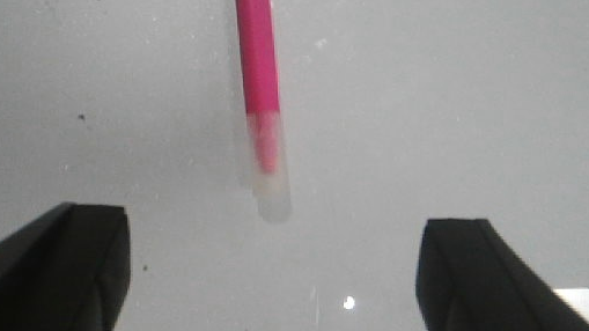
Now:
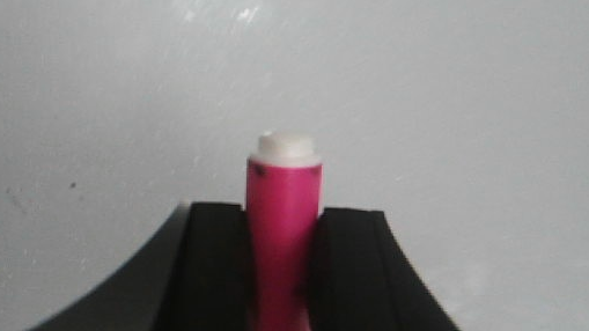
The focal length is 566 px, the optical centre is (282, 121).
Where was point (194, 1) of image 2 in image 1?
out of view
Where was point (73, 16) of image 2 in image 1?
out of view
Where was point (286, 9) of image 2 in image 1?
out of view
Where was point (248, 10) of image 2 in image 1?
out of view
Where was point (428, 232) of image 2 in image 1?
[389, 33]
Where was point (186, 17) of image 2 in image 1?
out of view
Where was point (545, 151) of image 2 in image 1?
out of view
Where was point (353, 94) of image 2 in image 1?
out of view
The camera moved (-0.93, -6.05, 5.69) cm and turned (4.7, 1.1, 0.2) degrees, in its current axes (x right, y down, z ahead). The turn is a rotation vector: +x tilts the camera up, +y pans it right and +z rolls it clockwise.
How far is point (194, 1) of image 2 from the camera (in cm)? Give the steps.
In image 1: out of view, so can't triangulate
Depth by eye ≈ 22.8 cm
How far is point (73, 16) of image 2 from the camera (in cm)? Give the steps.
In image 1: out of view, so can't triangulate
Depth by eye ≈ 22.7 cm
